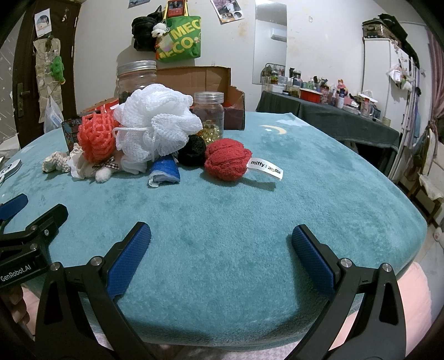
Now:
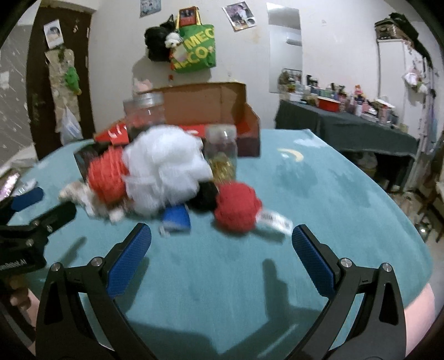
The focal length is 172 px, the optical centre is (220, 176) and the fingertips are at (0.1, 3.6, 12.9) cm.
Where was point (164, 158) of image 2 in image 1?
[158, 108]
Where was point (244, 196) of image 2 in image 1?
[234, 147]
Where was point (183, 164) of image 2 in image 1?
[175, 115]
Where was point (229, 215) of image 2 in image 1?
[219, 163]
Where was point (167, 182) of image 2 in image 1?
[159, 131]
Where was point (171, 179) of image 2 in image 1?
[163, 127]
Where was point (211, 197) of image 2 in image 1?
[199, 151]
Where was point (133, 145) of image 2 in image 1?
[127, 99]
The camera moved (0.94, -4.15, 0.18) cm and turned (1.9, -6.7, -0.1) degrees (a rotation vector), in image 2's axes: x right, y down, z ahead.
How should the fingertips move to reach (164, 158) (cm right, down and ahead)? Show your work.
Match in image 1: (158, 108)
Lens distortion: too large to triangulate
Depth by eye ≈ 15.3 cm
Right of the camera ≈ -5.1 cm
Down from the camera ≈ -1.7 cm
From the fingertips = (right, down, depth) − fingertips = (-5.1, -1.7, 15.3) − (0.1, 3.6, 12.9) = (-5.2, -5.3, 2.4) cm
Between the fingers? no
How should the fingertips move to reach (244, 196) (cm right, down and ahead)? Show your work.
Match in image 1: (234, 147)
Lens distortion: small
Without the rotation = (234, 147) rotated by (-1.9, 6.7, 0.1) degrees = (254, 152)
Disparity in y = 152 − 196 = -44 px
Pixels from centre = 152 − 176 = -24 px
Depth = (focal length × move down − pixels from centre × move ahead) ÷ disparity = (172 × (-4.15) − (-24) × 0.18) ÷ (-44) = (-713.8 − (-4.32)) ÷ (-44) = -709.48 ÷ (-44) = 16.1 cm
Right of the camera = (x − centre x) × depth ÷ focal length = (244 − 220) × 16.1 ÷ 172 = 2.2 cm
Down from the camera = (y − centre y) × depth ÷ focal length = (196 − 176) × 16.1 ÷ 172 = 1.9 cm
From the fingertips = (right, down, depth) − fingertips = (2.2, 1.9, 16.1) − (0.1, 3.6, 12.9) = (2.1, -1.7, 3.2) cm
Between the fingers? no
